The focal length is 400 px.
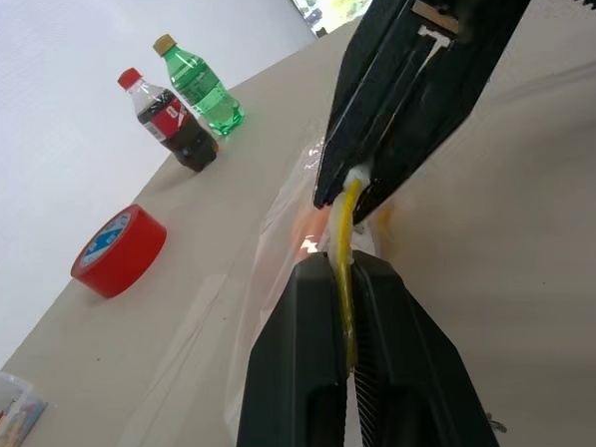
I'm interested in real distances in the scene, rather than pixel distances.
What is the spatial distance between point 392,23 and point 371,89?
15 millimetres

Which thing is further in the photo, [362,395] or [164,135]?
[164,135]

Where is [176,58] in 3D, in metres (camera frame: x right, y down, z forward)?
(-0.174, -0.237, 0.565)

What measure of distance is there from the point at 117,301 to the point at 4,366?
240mm

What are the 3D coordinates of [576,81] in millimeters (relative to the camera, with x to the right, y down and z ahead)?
(163, -83, 229)

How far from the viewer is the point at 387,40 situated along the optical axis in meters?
0.09

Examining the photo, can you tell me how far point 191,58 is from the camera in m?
0.58

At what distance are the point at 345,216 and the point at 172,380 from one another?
0.25m

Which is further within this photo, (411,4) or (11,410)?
(11,410)

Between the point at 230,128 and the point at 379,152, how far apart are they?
565 mm

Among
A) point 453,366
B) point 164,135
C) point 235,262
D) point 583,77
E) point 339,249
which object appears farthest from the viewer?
point 164,135

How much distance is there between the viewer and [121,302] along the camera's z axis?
0.45 metres

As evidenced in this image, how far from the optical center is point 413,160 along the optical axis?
0.10 meters

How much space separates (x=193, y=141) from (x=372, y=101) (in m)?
0.51

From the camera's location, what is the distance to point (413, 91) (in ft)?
0.31

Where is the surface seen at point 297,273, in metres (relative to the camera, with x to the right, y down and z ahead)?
(0.000, 0.010, 0.079)

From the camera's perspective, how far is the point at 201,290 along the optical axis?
1.134ft

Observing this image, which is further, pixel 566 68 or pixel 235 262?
pixel 235 262

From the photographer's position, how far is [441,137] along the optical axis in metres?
0.10

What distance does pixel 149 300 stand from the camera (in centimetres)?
40.2

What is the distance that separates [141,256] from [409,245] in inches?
13.33

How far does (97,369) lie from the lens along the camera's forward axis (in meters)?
0.37

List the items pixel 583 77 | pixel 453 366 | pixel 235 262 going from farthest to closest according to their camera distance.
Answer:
pixel 235 262 → pixel 583 77 → pixel 453 366
